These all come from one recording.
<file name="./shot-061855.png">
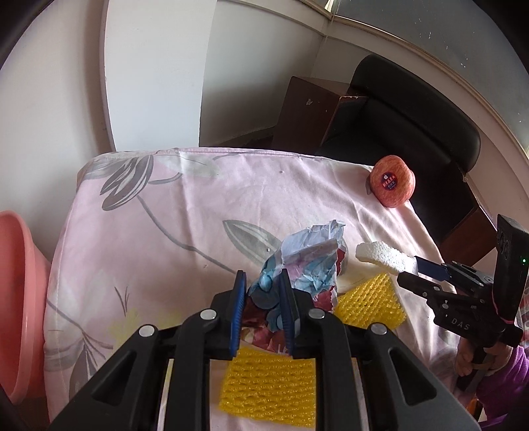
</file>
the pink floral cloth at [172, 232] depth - 17.7 cm
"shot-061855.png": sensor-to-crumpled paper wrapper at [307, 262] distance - 12.5 cm
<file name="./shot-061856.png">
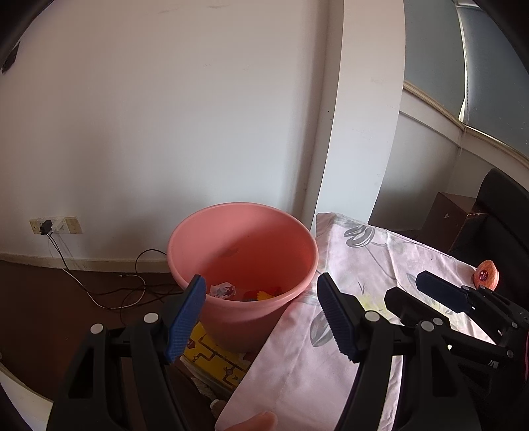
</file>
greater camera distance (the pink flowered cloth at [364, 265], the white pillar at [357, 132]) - the white pillar
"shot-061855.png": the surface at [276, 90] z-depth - 102.8 cm
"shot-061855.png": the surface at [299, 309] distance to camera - 8.6 cm
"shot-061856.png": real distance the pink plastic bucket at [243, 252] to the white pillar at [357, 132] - 50.3 cm
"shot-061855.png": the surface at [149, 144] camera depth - 46.3 cm
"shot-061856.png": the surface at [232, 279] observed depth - 45.2 cm
